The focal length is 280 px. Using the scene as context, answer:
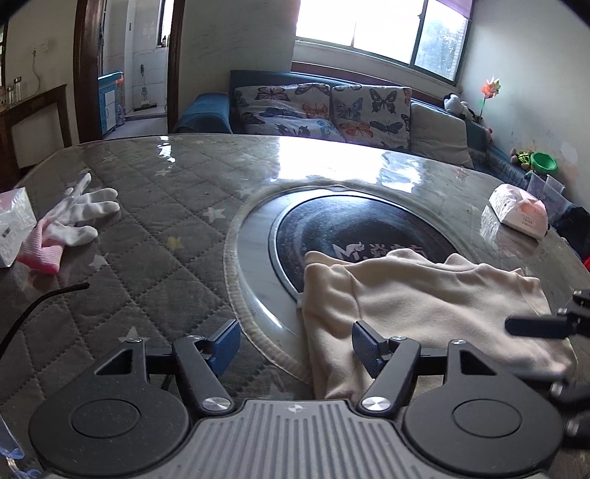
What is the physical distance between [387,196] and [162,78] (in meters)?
4.003

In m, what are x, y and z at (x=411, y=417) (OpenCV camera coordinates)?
(0.027, 0.037, 0.052)

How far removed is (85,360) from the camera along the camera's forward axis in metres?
0.139

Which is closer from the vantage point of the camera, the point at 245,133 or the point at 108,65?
the point at 245,133

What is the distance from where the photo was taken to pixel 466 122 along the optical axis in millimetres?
1862

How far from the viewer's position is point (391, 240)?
0.299 meters

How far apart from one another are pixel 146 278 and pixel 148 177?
19.5 centimetres

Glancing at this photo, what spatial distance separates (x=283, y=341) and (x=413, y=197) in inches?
12.53

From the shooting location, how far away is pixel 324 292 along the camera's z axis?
189mm

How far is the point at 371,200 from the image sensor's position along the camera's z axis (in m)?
0.365

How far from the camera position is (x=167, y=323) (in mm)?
178

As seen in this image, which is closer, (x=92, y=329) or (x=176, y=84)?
(x=92, y=329)

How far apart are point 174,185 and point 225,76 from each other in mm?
1667

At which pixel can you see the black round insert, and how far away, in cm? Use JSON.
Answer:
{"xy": [354, 236], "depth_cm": 29.4}

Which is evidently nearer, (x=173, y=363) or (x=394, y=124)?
(x=173, y=363)

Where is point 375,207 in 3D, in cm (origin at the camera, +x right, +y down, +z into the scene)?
(10.5, -7.0, 35.0)

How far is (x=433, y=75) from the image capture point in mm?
2271

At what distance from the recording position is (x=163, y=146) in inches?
16.25
